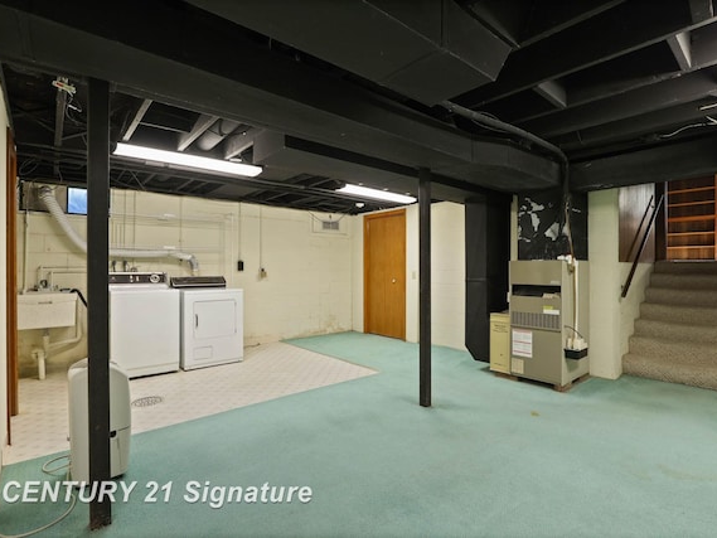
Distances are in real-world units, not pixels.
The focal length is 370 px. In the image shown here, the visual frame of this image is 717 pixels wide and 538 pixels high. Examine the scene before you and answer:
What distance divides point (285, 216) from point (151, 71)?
4.93 meters

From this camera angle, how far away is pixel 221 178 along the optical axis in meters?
4.64

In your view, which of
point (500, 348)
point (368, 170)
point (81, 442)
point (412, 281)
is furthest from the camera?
point (412, 281)

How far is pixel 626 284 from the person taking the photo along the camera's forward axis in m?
4.27

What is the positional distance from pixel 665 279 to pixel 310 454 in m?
5.25

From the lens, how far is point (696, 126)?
3051 millimetres

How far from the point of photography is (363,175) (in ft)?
11.6

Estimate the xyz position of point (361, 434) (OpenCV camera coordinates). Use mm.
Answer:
(23, 1241, 2819)

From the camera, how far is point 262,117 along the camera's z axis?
221 cm

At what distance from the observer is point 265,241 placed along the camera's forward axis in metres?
6.42

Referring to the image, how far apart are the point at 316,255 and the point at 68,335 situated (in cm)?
383

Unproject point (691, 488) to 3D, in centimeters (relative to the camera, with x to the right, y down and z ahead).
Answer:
(189, 124, 207)

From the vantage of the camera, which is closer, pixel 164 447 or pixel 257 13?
pixel 257 13

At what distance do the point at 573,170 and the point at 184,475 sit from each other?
170 inches

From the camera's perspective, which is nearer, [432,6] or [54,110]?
[432,6]

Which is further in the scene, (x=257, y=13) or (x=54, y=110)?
(x=54, y=110)

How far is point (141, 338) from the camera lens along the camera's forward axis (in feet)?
14.5

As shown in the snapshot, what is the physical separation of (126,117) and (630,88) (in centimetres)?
371

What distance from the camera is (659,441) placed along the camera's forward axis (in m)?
2.62

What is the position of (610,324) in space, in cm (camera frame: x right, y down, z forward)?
(280, 61, 407)

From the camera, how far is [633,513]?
1.87m

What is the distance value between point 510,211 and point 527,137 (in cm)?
180

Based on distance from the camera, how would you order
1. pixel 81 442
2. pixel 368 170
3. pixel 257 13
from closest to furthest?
pixel 257 13 → pixel 81 442 → pixel 368 170
